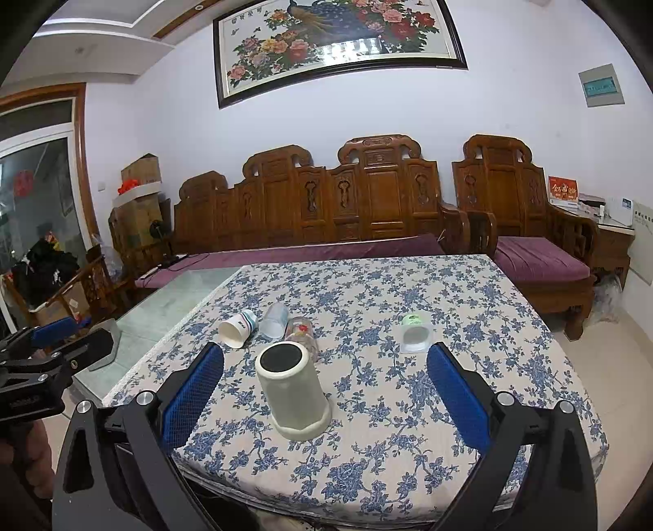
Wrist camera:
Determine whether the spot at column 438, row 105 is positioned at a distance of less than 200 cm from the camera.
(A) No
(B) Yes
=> B
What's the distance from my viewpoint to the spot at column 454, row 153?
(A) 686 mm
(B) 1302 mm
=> B
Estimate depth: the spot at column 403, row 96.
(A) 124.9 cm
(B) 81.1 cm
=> A
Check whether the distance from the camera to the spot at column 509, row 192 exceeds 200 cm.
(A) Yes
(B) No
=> B
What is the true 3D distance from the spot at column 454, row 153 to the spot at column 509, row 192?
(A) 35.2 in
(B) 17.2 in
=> B
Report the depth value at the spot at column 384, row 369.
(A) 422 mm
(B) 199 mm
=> A
